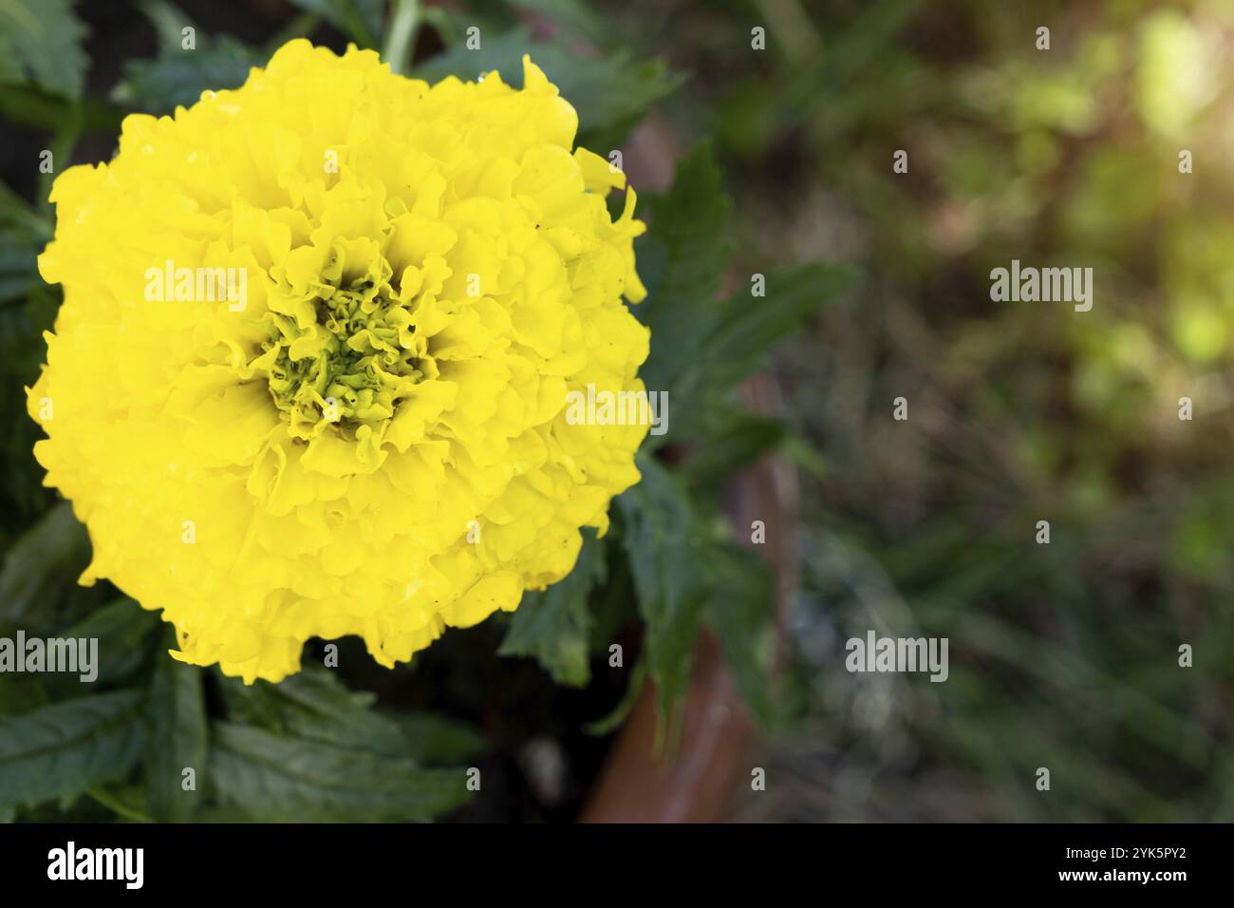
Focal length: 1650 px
Q: Depth comparison between the yellow marigold flower seen at (340, 357) and the green leaflet seen at (664, 572): which is farther?
A: The green leaflet, by depth.
Q: Depth comparison between the point at (340, 342) and the green leaf seen at (682, 272): which is farther?
A: The green leaf seen at (682, 272), by depth.
Q: Depth comparison between the point at (751, 500) and the green flower center seen at (344, 358): which is farther?
A: The point at (751, 500), by depth.
Q: Could you check if the point at (529, 305) is closer to the camera than 40 centimetres? (yes/no)
A: Yes
Q: Need depth of the point at (400, 381) from the camera.
A: About 19.5 centimetres.
